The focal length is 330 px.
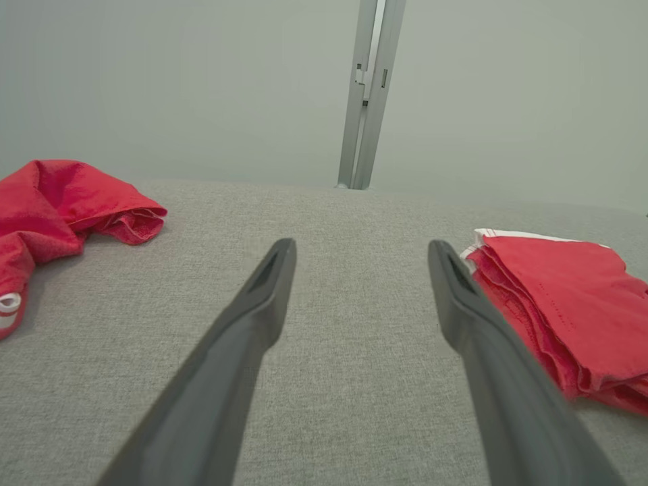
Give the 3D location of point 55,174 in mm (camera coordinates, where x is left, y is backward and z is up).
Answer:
(228, -290, 59)

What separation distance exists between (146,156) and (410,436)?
725 mm

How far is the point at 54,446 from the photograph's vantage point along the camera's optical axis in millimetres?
170

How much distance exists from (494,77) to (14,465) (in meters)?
0.85

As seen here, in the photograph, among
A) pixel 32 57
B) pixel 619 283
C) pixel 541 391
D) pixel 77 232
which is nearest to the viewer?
pixel 541 391

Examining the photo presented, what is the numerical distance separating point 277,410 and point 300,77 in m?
0.62

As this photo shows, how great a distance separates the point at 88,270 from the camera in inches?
10.58

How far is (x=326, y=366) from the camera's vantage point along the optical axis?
21.6cm

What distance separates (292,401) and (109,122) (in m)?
0.69

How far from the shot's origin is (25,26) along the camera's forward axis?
1.822 feet

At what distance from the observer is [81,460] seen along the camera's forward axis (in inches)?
6.56

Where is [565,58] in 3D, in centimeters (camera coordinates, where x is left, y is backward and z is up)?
(-52.8, -65.1, 40.5)

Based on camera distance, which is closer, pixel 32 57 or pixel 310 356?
pixel 310 356

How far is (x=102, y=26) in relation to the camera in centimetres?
56.9

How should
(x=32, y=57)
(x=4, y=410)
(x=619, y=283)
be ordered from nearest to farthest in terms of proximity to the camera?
(x=4, y=410) < (x=619, y=283) < (x=32, y=57)

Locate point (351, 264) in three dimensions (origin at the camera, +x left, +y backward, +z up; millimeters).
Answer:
(-26, -302, -20)

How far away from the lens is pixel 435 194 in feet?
2.64

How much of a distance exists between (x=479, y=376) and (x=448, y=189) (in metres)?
0.80

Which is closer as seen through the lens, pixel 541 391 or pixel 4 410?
pixel 541 391

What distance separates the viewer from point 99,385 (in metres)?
0.20

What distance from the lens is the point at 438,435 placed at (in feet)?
0.62

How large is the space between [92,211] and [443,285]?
302 mm
